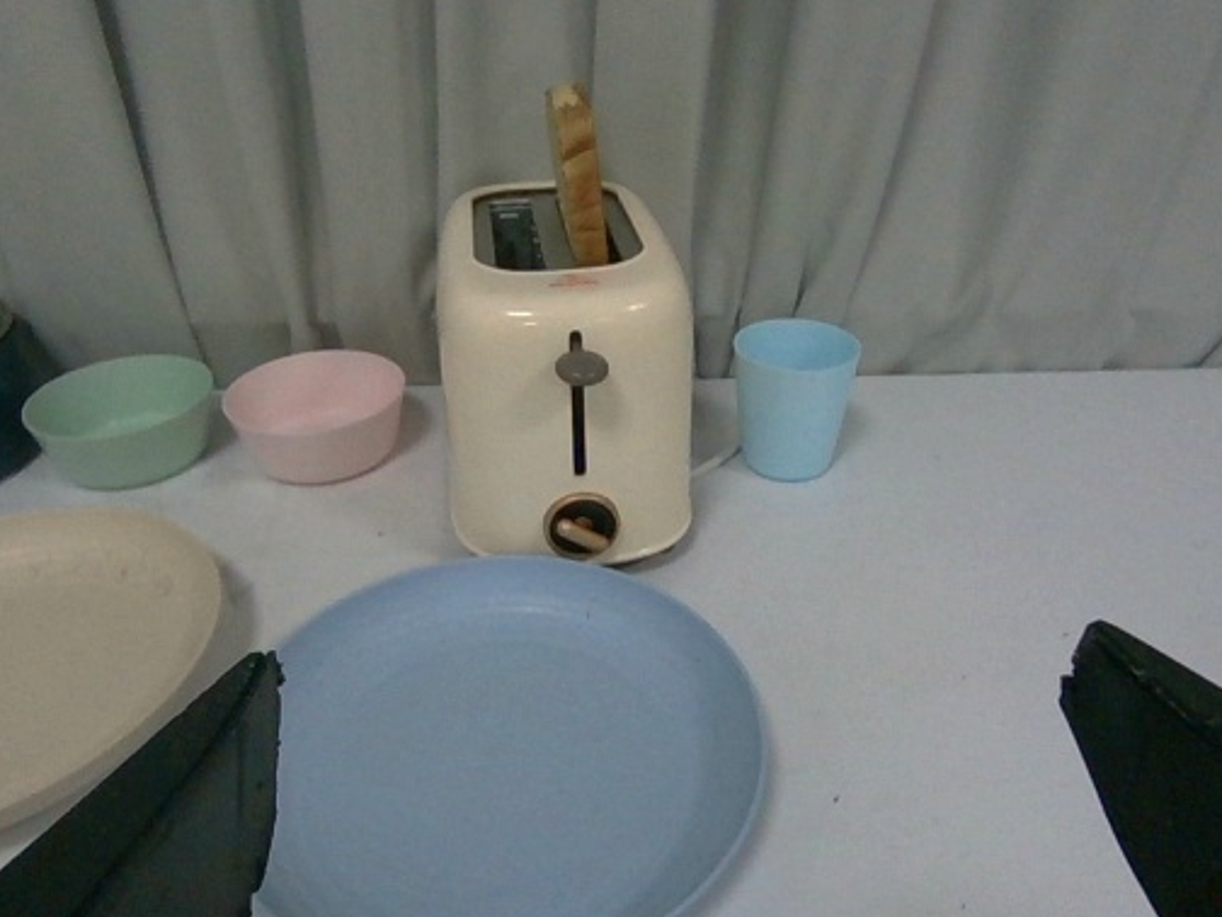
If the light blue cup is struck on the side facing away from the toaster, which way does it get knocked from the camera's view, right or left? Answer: left
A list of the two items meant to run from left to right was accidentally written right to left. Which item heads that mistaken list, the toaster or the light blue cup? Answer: the light blue cup
